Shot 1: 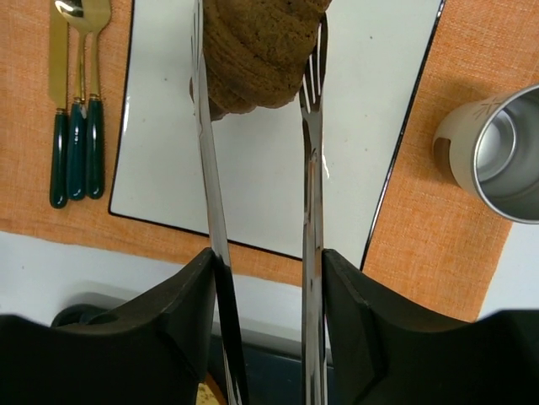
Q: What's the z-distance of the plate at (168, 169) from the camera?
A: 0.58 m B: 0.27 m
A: B
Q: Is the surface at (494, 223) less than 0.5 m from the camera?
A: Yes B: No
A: A
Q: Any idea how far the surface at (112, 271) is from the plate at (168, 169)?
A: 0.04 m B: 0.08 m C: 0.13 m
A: C
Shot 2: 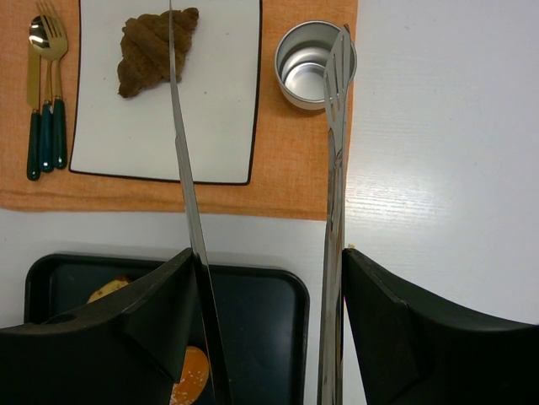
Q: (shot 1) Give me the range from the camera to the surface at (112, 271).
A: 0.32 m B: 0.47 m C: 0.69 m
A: A
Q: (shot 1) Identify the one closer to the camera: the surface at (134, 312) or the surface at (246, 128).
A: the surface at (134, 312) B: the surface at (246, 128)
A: A
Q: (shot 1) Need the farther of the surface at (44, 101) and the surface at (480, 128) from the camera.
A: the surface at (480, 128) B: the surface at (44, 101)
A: B
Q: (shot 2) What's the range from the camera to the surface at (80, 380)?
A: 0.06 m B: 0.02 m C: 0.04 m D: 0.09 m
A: A
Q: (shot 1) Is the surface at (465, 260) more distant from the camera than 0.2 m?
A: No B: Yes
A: B
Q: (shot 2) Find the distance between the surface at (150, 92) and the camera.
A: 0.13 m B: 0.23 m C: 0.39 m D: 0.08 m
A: C
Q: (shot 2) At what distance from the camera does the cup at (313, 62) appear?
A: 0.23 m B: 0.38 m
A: B
